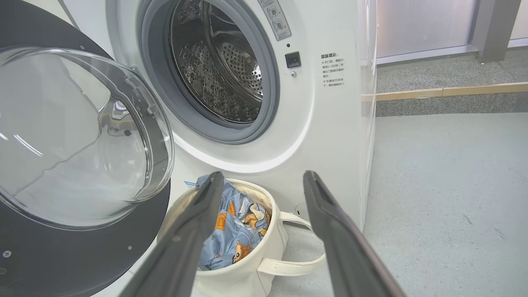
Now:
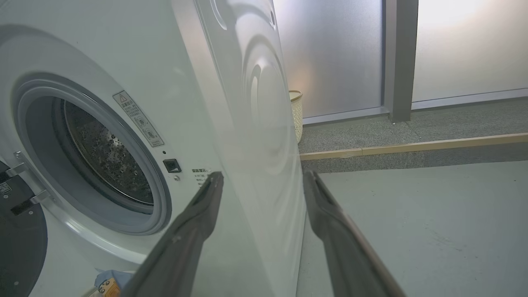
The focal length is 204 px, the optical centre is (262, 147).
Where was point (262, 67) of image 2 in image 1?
out of view
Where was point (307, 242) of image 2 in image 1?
[375, 175]
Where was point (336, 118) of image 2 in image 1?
[411, 58]
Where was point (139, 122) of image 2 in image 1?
[271, 12]
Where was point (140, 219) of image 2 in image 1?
[236, 131]
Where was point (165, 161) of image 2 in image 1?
[287, 56]
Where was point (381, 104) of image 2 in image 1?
[468, 42]
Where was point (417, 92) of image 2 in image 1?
[518, 27]
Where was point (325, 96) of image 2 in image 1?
[400, 33]
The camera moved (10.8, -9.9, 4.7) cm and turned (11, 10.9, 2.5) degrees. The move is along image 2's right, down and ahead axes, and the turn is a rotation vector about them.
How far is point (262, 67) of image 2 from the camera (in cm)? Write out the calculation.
Match in image 1: out of view, so can't triangulate
Depth ≈ 38.4 cm
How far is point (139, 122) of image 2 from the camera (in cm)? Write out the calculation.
Match in image 1: (271, 12)
Lens distortion: small
Corrected for the turn = (271, 12) rotated by (-11, -10.9, -2.5) degrees = (228, 62)
Disparity in x = 228 − 139 = 89 px
Pixels from centre = 228 − 262 = -34 px
Depth = (focal length × move right − pixels from centre × move ahead) ÷ disparity = (204 × 10.8 − (-34) × 4.7) ÷ 89 = (2203.2 − (-159.8)) ÷ 89 = 2363 ÷ 89 = 26.6 cm
